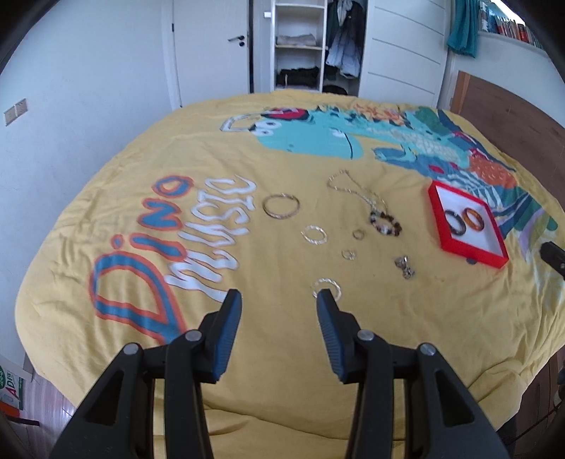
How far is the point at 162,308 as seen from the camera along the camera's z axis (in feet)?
0.823

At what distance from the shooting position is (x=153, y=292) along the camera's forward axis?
264 millimetres

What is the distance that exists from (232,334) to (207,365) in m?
0.025

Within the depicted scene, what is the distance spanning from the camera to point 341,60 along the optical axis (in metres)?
1.141

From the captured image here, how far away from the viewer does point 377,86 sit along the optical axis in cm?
121.8

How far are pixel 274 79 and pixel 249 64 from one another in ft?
1.533

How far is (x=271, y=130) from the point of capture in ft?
2.133

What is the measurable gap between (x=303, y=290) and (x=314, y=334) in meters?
0.064

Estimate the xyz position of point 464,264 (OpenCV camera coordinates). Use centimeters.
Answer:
(36.9, 5.2, 31.3)

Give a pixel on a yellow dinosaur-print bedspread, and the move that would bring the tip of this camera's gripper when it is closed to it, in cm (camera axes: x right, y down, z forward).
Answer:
(247, 148), offset (-9.0, -28.2, 42.8)

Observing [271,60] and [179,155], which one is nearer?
[179,155]

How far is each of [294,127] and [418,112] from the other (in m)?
0.858

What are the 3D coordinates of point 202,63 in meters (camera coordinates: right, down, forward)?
(-0.740, -1.688, 1.484)

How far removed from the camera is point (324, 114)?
2.533 feet

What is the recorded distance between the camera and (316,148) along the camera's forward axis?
562 mm

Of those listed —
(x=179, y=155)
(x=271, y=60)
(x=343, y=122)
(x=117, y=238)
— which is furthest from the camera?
(x=271, y=60)

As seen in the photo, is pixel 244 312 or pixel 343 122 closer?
pixel 244 312

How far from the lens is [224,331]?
0.083 meters
